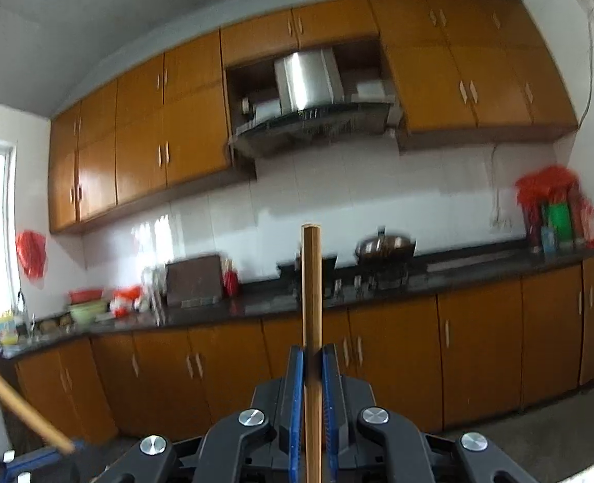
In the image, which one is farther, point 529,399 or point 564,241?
point 564,241

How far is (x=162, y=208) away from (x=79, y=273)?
939mm

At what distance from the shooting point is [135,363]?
145.5 centimetres

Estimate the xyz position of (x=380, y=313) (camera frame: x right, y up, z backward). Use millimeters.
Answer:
(334, -283, -1221)

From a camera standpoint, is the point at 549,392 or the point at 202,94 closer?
the point at 549,392

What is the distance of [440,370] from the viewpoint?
3.827ft

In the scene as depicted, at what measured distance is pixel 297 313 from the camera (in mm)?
1283

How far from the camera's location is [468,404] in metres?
1.136

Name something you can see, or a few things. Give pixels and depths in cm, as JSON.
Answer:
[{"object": "square-ended brown wooden chopstick", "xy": [312, 352], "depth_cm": 11.2}]

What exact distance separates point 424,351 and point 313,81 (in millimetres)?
1418

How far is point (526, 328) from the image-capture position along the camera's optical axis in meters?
1.087

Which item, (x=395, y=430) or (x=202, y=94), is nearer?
(x=395, y=430)

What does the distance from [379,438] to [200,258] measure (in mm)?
1960

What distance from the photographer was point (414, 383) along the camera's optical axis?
1.187 m

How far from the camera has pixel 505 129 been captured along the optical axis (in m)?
1.364

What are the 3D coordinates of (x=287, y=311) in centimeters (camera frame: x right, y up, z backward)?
(-3.9, -28.7, -129.2)

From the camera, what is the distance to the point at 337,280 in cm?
148.6

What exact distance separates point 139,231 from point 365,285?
1641 mm
